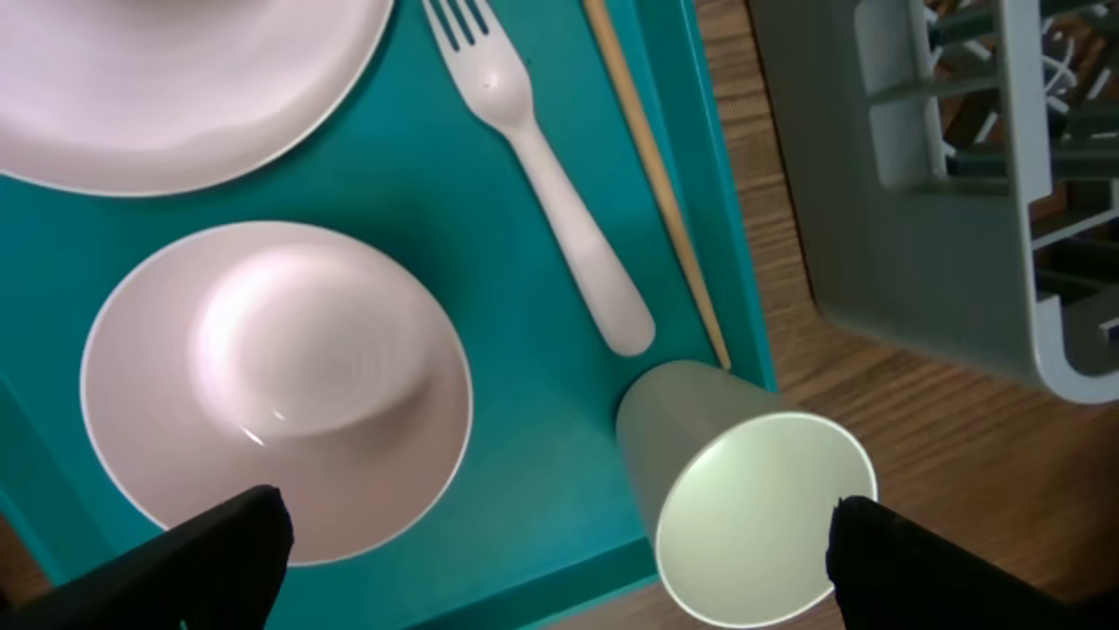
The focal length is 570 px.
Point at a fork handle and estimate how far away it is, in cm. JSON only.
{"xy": [612, 296], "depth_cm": 23.3}
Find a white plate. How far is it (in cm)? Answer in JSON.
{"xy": [165, 93], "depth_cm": 19.3}
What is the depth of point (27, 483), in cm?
21.4
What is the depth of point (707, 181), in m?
0.23
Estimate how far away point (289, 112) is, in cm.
19.5
